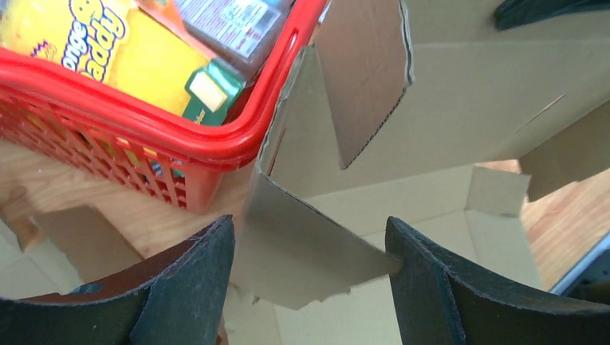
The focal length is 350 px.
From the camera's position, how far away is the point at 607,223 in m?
0.507

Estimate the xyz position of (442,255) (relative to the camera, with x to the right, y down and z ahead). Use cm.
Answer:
(4.1, 2.5, 10.0)

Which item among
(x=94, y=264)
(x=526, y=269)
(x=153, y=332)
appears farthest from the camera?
(x=526, y=269)

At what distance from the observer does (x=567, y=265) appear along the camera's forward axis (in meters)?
0.456

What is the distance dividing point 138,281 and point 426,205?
36.7 cm

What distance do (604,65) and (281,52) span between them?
0.243 m

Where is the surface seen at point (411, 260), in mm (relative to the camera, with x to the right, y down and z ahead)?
(35, 29, 111)

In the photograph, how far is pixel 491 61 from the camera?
0.659ft

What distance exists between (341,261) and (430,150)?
0.237 m

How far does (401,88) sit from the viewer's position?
93mm

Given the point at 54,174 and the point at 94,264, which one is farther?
the point at 54,174

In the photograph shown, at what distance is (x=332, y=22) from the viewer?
0.134m

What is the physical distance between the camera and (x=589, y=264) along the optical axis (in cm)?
46.6

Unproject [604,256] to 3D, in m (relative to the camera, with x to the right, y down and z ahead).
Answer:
(0.426, 0.119, 0.471)

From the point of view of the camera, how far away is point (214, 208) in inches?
14.19

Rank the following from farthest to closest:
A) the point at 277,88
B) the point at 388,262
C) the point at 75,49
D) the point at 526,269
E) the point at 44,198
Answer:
the point at 526,269 → the point at 44,198 → the point at 75,49 → the point at 277,88 → the point at 388,262

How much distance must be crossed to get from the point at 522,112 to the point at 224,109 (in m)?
0.246

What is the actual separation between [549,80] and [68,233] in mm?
382

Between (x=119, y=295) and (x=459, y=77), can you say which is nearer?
(x=119, y=295)

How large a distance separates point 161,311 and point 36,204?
1.067 feet

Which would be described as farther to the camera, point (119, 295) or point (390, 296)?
point (390, 296)

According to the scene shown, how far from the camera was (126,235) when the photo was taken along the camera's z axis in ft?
1.086

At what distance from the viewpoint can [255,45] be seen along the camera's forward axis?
0.320 metres
